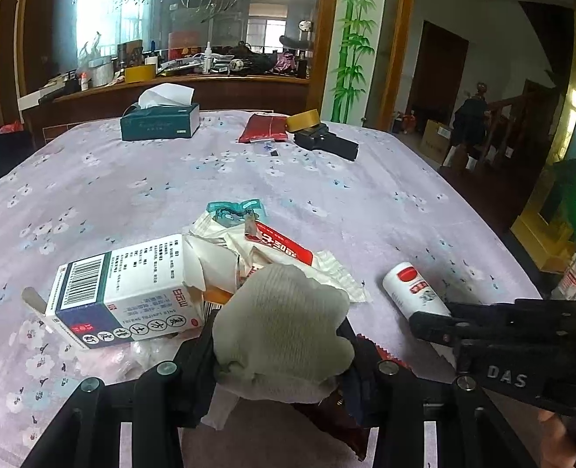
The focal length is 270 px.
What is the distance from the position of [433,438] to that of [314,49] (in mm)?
902

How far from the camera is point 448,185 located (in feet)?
1.396

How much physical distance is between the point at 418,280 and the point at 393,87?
81.5 cm

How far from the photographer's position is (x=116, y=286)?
0.098 m

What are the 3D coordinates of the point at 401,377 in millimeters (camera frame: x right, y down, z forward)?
(34, 42, 67)

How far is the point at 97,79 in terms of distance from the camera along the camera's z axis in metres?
0.665

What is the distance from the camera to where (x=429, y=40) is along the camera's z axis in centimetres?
311.2

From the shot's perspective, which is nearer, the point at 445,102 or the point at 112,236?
the point at 112,236

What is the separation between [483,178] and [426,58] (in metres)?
2.552

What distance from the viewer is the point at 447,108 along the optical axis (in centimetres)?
372.6

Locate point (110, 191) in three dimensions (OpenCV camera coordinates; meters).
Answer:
(-0.226, -0.057, 0.288)

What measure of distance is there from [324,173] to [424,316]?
0.864ft

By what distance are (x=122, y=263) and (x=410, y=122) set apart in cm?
461.6

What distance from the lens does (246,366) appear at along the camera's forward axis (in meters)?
0.075

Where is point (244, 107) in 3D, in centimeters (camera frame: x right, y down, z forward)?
(-13.2, -39.8, 76.8)

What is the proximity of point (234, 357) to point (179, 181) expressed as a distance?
29.4 cm

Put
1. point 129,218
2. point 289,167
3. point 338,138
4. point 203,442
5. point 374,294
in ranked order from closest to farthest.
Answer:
1. point 203,442
2. point 374,294
3. point 129,218
4. point 289,167
5. point 338,138

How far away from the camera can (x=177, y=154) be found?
0.389m

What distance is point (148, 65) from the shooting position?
2.138 ft

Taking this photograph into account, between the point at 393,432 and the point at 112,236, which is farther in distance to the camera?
the point at 112,236

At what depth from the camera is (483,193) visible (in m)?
2.123

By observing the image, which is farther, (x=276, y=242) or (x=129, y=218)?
(x=129, y=218)

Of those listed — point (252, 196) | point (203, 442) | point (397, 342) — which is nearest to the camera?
point (203, 442)
